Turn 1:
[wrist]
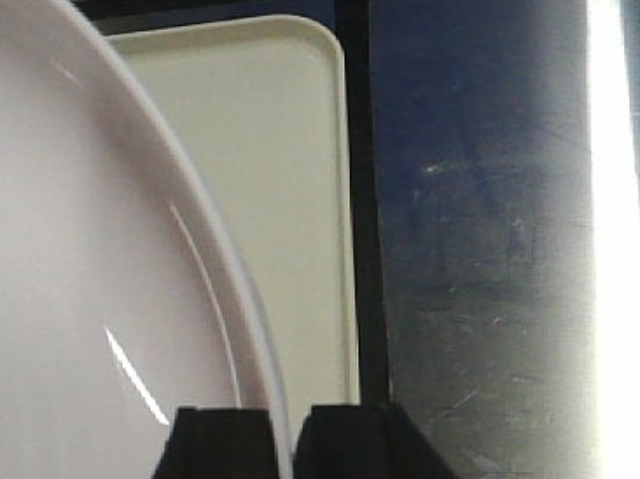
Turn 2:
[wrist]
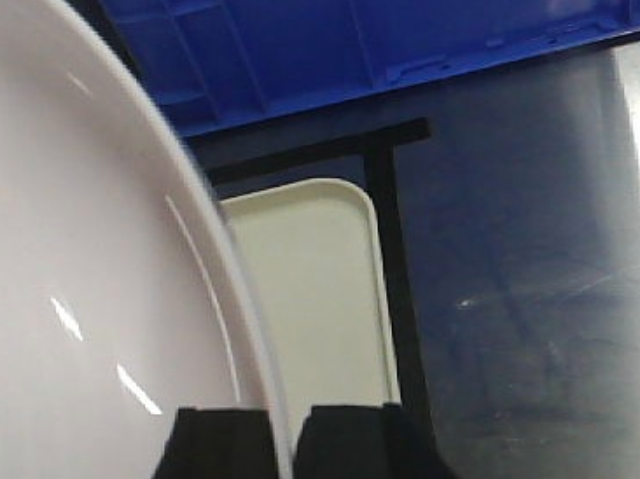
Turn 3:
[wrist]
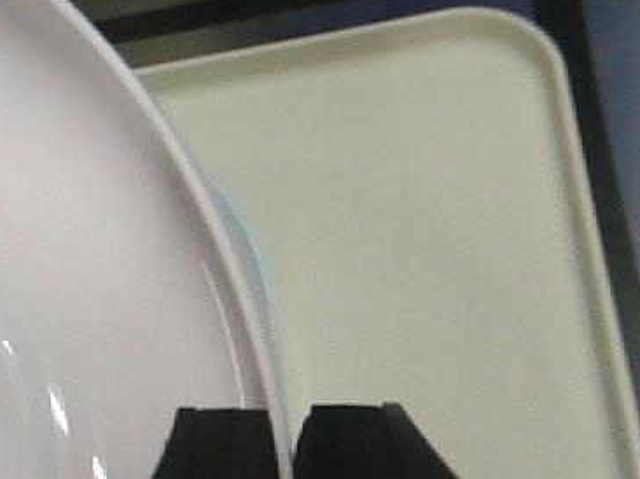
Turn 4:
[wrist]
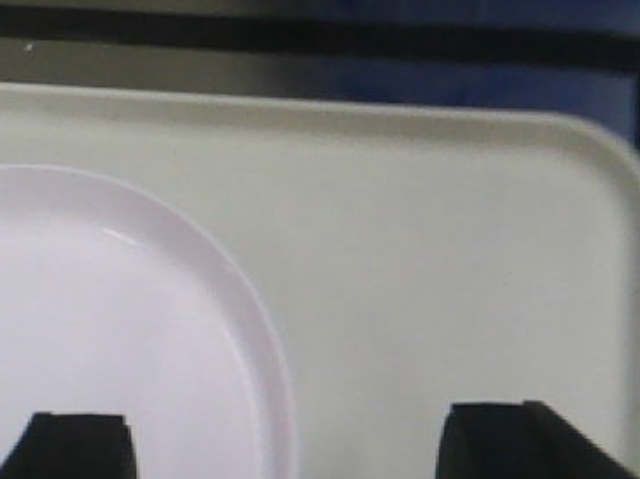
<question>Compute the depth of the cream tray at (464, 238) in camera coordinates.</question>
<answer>25.9 centimeters.</answer>
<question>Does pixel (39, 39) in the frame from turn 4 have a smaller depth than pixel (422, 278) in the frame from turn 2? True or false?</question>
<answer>True.</answer>
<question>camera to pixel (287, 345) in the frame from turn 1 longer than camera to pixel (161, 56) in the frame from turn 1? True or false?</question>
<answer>False.</answer>
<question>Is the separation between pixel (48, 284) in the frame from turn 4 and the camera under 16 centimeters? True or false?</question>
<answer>False.</answer>
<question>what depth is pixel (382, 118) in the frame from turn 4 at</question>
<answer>27.5 centimeters.</answer>
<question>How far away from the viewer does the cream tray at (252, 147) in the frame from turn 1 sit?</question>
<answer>37.7 centimeters.</answer>
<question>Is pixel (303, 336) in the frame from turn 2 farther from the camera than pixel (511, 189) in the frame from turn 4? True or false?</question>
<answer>True.</answer>
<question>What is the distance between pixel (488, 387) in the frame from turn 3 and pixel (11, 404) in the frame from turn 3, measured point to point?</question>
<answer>13.6 centimeters.</answer>
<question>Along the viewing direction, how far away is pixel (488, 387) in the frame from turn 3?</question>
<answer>24.7 centimeters.</answer>
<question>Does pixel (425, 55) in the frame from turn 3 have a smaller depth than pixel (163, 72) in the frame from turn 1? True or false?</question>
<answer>True.</answer>
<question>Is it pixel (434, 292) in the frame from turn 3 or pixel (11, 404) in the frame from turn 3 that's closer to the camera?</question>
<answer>Pixel (11, 404) in the frame from turn 3.</answer>
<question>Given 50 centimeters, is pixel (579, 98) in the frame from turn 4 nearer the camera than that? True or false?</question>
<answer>True.</answer>
